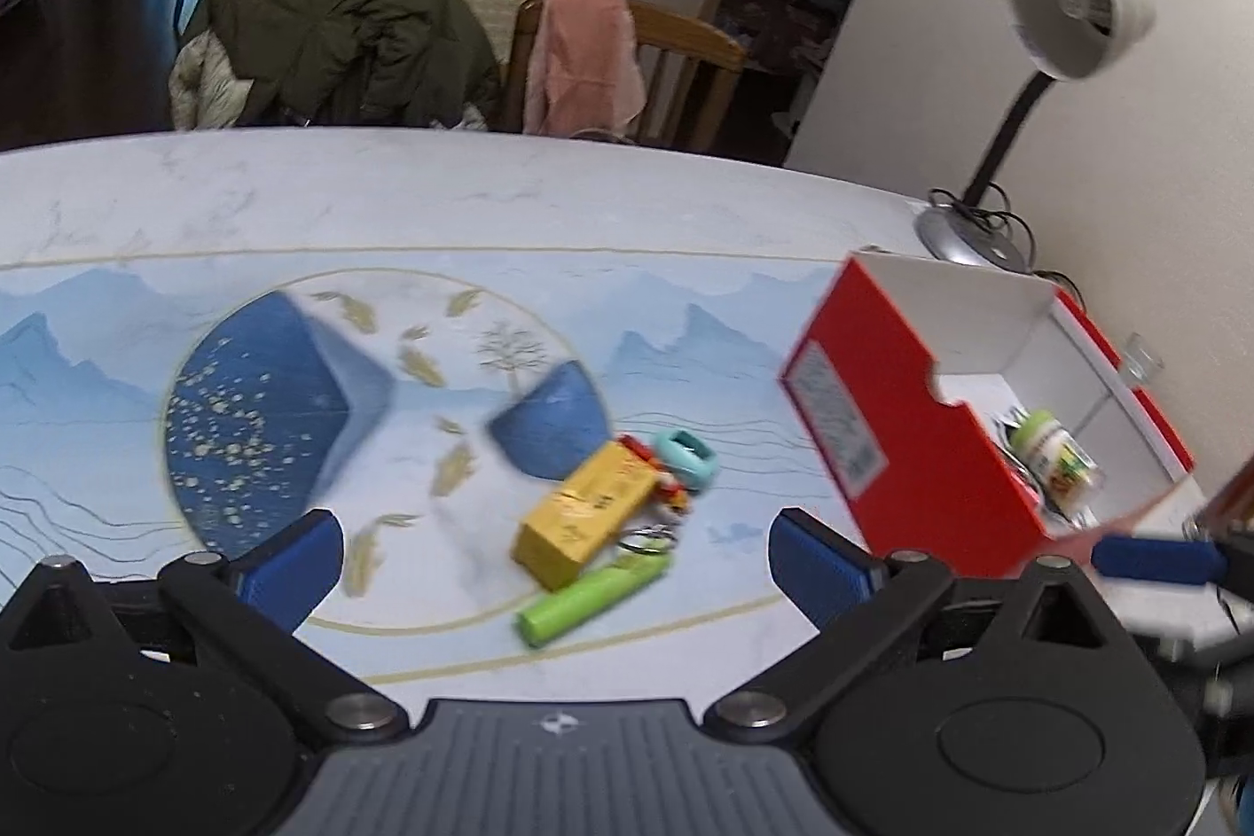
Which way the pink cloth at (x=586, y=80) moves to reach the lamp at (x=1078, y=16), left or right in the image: right.
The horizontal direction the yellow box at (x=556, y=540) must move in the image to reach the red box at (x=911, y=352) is right.
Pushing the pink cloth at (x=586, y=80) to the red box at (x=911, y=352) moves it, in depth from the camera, closer
